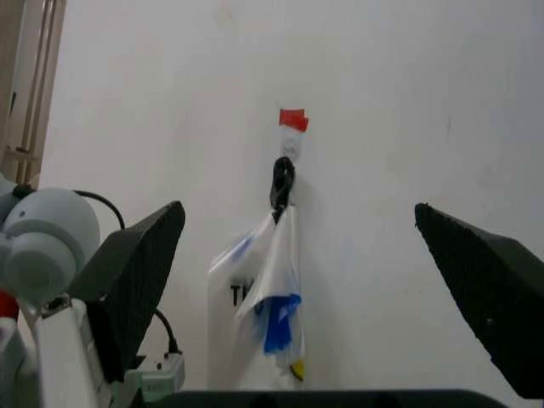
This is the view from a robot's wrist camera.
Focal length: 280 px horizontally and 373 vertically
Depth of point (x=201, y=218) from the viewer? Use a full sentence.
Point (x=201, y=218) lies at roughly 58.7 cm from the camera.

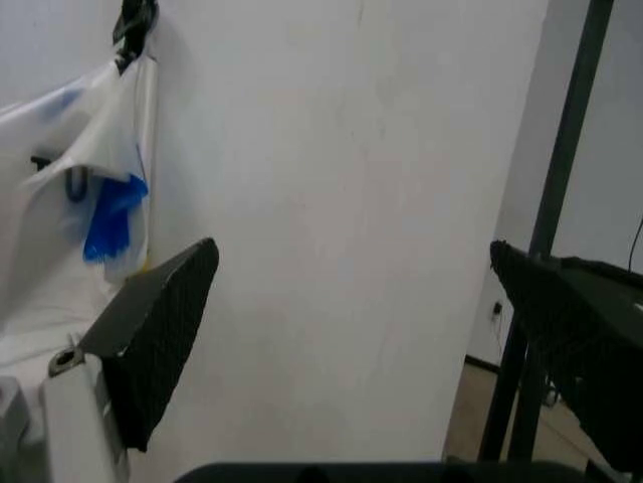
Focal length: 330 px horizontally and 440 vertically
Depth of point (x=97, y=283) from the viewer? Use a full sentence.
Point (x=97, y=283) lies at roughly 36.9 cm from the camera.

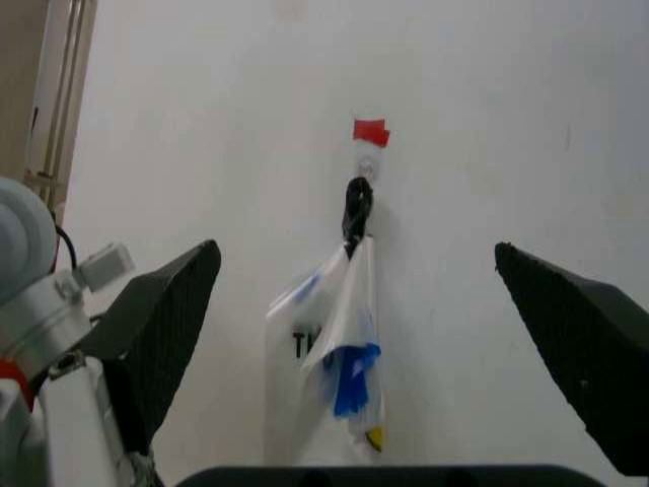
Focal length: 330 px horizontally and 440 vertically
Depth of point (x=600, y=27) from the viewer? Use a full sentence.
Point (x=600, y=27) lies at roughly 40.8 cm from the camera.

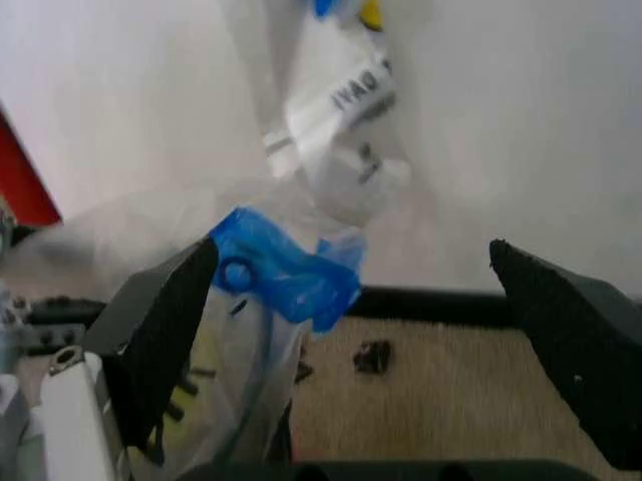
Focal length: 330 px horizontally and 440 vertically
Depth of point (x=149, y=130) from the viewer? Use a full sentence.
Point (x=149, y=130) lies at roughly 58.5 cm from the camera.

